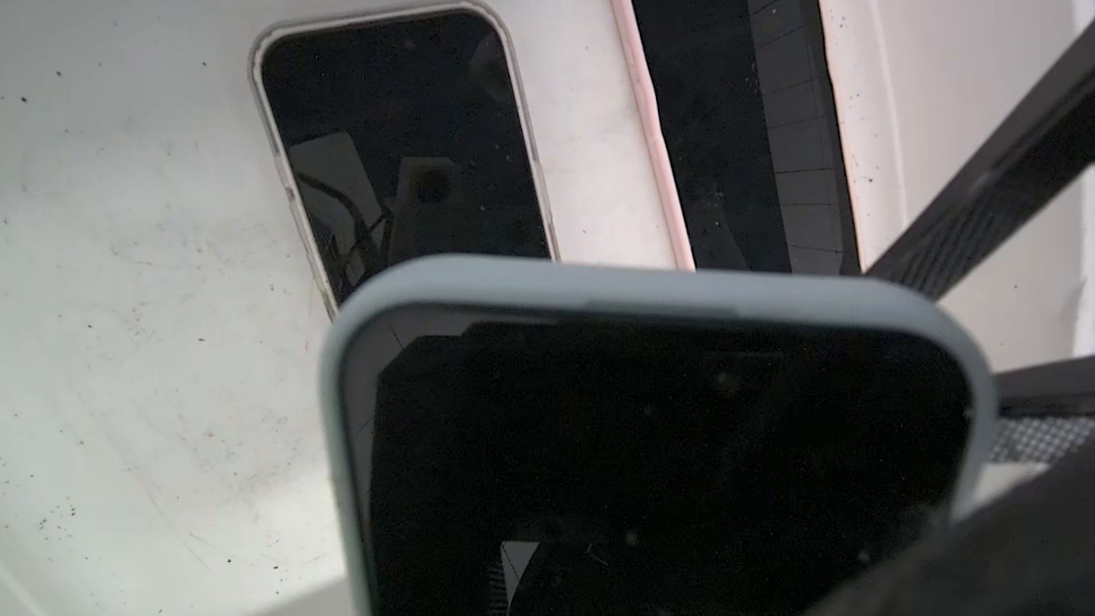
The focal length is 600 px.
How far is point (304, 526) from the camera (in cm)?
20.9
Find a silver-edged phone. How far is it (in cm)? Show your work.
Location: (401, 141)
Opposite edges: (286, 172), (523, 117)
Span in pixels = sqrt((523 - 286)**2 + (172 - 117)**2) = 243 px
True span ~ 7.4 cm
Depth = focal length * true span / span in pixels = 600 * 7.4 / 243 = 18.3 cm
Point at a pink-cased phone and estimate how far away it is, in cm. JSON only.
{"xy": [739, 87], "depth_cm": 21.1}
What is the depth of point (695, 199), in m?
0.22
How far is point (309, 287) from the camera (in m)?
0.19
